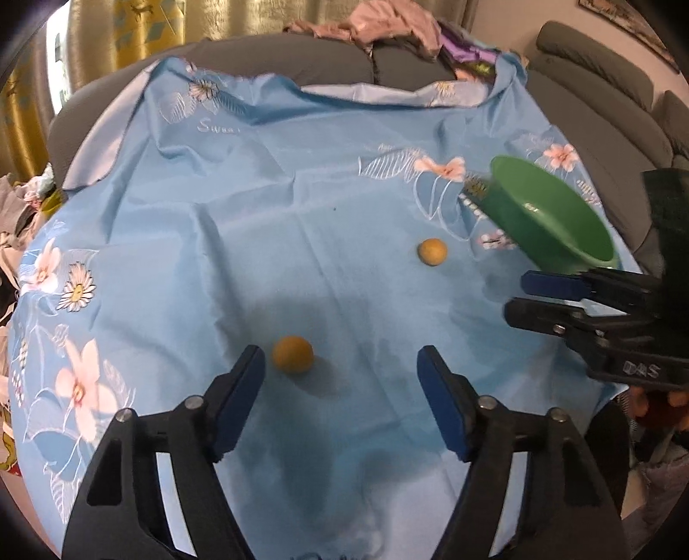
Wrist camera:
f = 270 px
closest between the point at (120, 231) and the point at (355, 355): point at (355, 355)
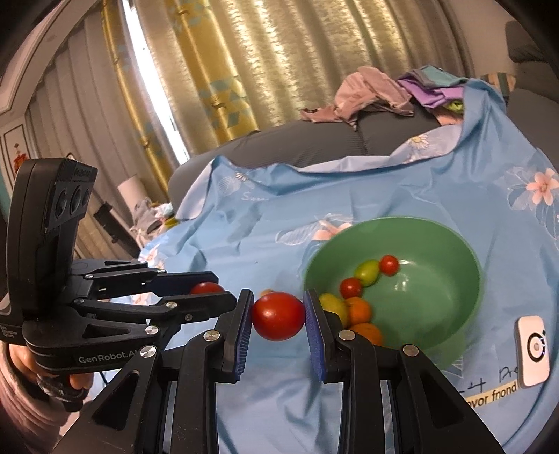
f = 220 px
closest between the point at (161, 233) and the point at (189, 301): point at (189, 301)
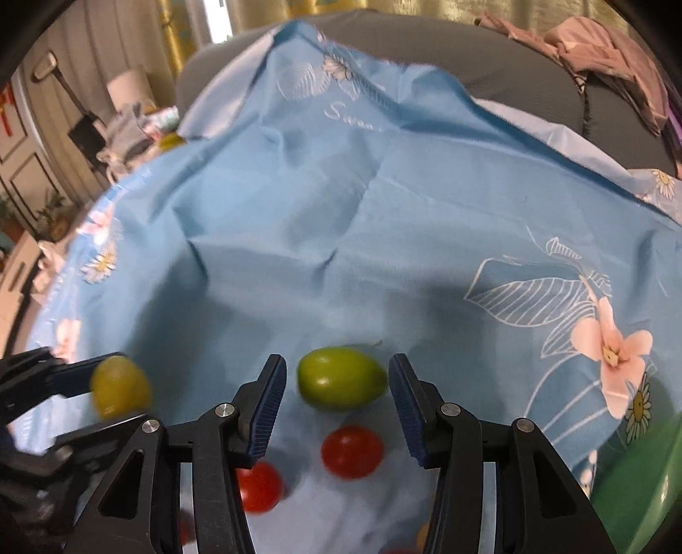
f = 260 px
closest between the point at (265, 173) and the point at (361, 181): point at (361, 181)
